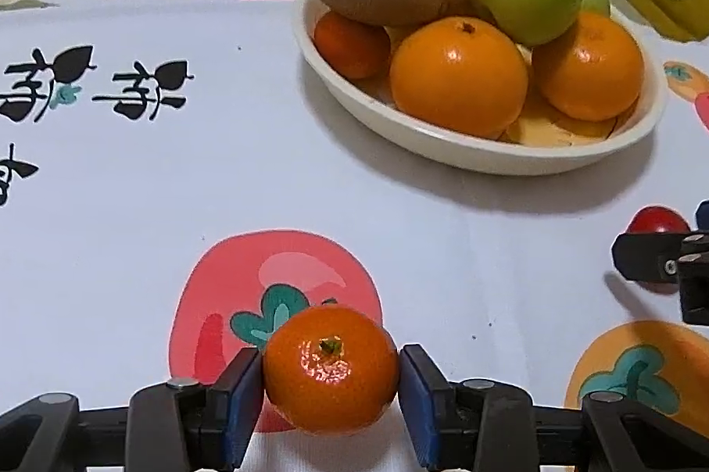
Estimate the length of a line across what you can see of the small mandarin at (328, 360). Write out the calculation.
Actual size ≈ 3.3 cm
Edges: (324, 305), (335, 433)
Size in the image = sqrt((335 - 324)^2 + (433 - 305)^2) = 128 px
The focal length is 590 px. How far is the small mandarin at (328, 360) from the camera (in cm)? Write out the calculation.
Distance = focal length * actual size / size in the image = 590 * 3.3 / 128 = 15.2 cm
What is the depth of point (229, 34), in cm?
33.0
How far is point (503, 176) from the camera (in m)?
0.261
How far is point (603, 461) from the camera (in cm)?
7.9
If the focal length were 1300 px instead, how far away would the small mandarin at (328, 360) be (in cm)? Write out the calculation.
Distance = focal length * actual size / size in the image = 1300 * 3.3 / 128 = 33.5 cm
